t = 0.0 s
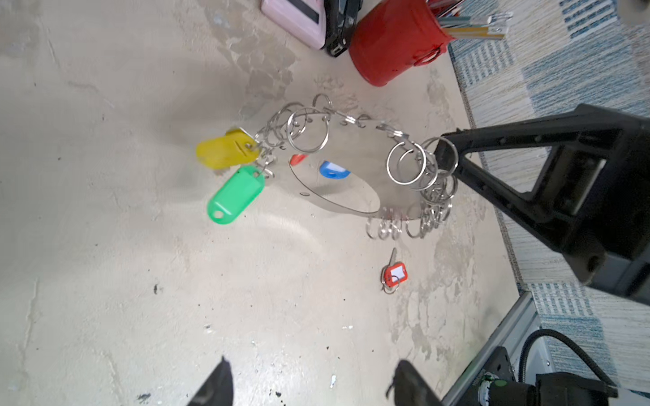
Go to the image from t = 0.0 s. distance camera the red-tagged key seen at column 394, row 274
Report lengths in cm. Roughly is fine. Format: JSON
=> {"answer_cm": 38}
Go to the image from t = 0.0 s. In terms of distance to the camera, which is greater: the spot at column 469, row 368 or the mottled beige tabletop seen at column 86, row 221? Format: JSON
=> {"answer": "spot at column 469, row 368"}
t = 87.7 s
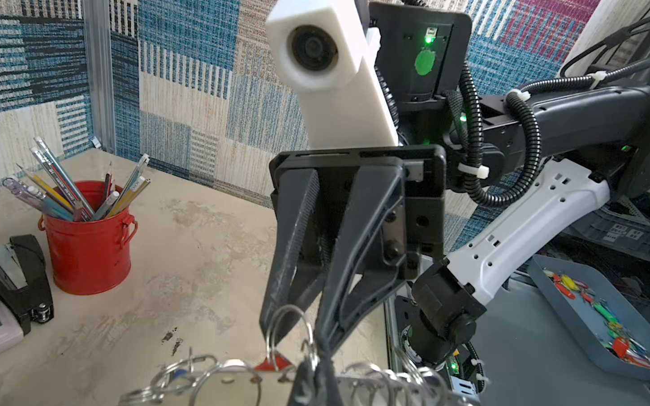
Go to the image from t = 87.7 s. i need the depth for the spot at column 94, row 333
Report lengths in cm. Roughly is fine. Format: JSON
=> {"answer_cm": 36}
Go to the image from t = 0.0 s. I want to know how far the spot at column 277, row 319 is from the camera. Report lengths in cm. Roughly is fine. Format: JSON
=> {"answer_cm": 27}
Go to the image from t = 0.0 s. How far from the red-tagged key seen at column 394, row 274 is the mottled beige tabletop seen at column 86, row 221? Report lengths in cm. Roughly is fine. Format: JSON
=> {"answer_cm": 32}
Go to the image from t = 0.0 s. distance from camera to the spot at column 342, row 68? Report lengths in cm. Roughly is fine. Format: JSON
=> {"answer_cm": 41}
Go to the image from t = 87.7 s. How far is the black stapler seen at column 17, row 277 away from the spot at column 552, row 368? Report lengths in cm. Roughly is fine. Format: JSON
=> {"answer_cm": 84}
